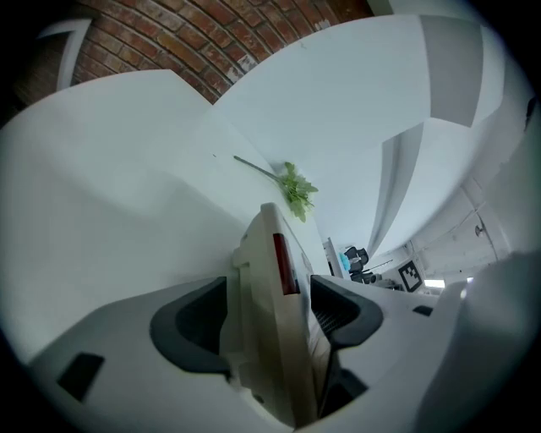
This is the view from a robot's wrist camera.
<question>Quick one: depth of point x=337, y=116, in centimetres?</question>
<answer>approximately 28.7 cm</answer>
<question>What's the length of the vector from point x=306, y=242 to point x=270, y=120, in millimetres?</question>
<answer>approximately 357 mm</answer>
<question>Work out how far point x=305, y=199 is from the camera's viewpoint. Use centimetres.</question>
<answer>approximately 37.9 cm</answer>
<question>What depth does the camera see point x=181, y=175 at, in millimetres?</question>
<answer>approximately 116 mm</answer>
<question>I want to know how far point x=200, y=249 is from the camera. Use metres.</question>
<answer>approximately 0.105 m</answer>
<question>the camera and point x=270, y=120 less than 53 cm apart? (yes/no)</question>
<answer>yes</answer>
